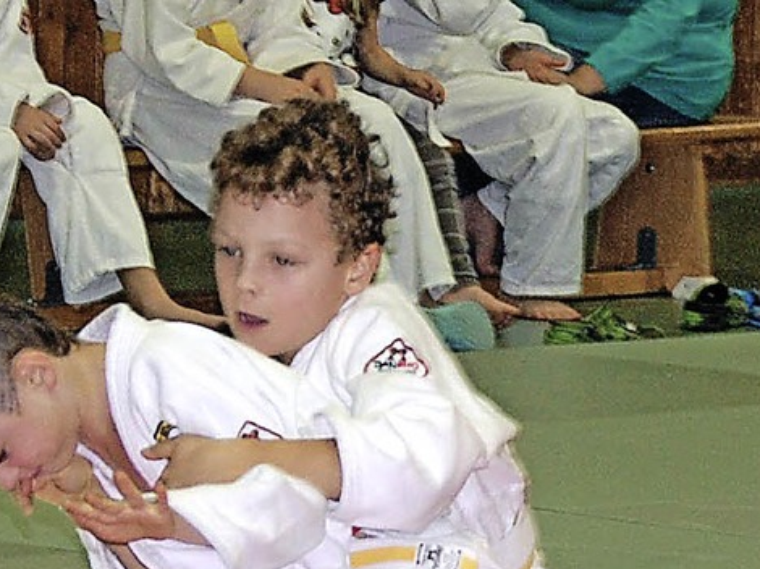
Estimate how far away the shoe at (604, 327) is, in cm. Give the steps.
Opposite edges: (543, 337), (662, 329)
Physical size across the line of sight ≈ 36.1 cm
Size in pixels = √((662 - 543)² + (337 - 329)²) = 119 px
Focal length ≈ 4420 px
Distance = focal length · physical size / size in pixels = 4420 · 36.1 / 119 = 1340.9 cm
